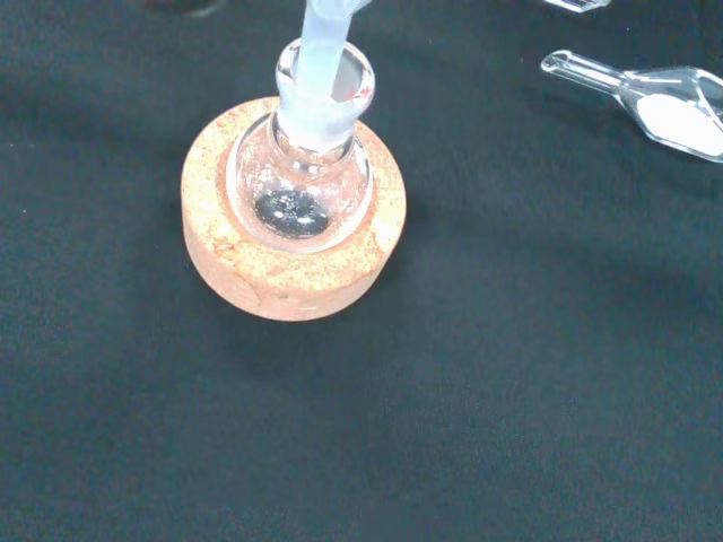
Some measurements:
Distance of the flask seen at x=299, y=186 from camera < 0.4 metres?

yes

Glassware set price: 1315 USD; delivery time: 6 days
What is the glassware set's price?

1315 USD

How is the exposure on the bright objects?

Overexposed, with washed-out highlights

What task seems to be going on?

Adding something to a glass flask

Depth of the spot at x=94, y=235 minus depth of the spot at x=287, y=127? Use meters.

about 0.036 metres

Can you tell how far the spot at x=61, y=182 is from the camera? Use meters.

about 0.251 metres

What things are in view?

A glass flask on a cork ring with a pale plastic piece in its neck, a glass vessel holding something white, and parts of other objects at the top edge, all on a dark surface.

